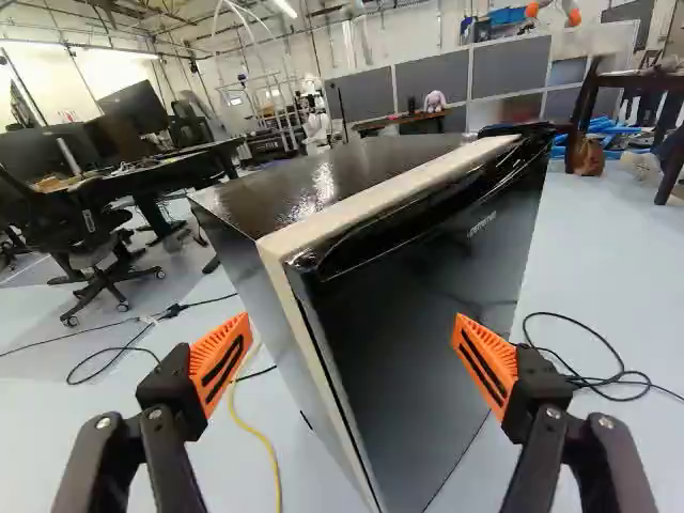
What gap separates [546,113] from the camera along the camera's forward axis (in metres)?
3.052

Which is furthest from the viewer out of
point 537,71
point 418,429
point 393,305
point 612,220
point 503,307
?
point 537,71

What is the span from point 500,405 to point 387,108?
11.508 ft

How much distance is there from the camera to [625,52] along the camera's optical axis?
8.562ft

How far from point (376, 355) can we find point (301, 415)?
2.591ft

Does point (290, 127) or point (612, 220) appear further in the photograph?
point (290, 127)

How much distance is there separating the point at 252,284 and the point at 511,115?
399.5cm

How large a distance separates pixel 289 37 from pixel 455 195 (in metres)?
7.582

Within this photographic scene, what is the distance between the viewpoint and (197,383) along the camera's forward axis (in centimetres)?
11.9

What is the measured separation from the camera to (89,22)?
139.08 inches

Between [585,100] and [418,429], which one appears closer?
[418,429]

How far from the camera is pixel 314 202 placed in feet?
0.930

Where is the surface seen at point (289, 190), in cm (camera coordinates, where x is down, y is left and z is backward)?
(-10.5, 8.6, -34.6)

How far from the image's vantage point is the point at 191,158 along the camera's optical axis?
66.33 inches

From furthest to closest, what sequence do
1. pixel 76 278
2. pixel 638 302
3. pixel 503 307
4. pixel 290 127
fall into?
pixel 290 127
pixel 76 278
pixel 638 302
pixel 503 307

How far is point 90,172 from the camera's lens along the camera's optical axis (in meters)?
1.798

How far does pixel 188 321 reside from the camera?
147.3 cm

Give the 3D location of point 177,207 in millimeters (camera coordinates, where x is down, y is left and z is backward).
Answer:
(-872, 2509, -3649)

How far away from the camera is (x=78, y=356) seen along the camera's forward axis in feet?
4.479

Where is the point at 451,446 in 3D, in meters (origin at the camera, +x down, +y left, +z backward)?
(0.410, -0.229, -0.585)

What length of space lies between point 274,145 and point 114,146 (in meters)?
3.847

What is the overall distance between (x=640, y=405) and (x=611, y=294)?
0.568 meters

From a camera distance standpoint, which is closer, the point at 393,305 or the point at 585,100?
the point at 393,305
